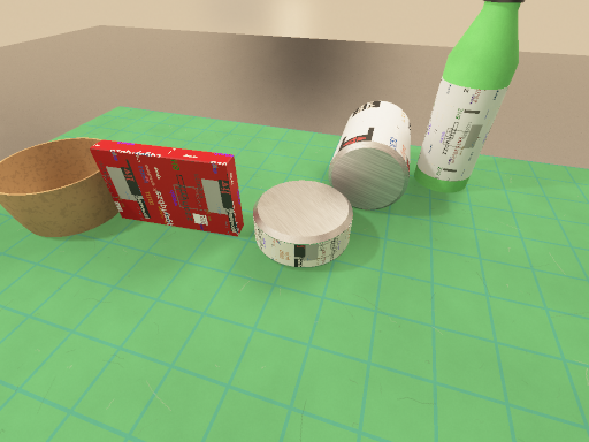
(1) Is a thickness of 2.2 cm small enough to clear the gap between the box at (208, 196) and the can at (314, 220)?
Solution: No
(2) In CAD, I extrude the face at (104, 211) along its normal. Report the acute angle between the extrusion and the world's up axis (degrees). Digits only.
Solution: 80
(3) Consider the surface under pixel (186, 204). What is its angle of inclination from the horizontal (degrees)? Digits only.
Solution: 90
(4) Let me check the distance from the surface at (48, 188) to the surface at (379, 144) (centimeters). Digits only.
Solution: 34.1
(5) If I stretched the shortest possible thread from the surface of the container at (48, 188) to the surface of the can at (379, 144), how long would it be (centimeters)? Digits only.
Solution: 20.2
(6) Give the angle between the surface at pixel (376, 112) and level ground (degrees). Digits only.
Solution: 6
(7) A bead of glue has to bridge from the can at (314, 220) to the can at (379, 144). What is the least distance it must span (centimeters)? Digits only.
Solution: 1.0
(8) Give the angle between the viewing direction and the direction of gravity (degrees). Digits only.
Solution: 49
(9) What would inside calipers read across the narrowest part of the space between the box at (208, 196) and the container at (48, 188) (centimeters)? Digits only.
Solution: 0.4
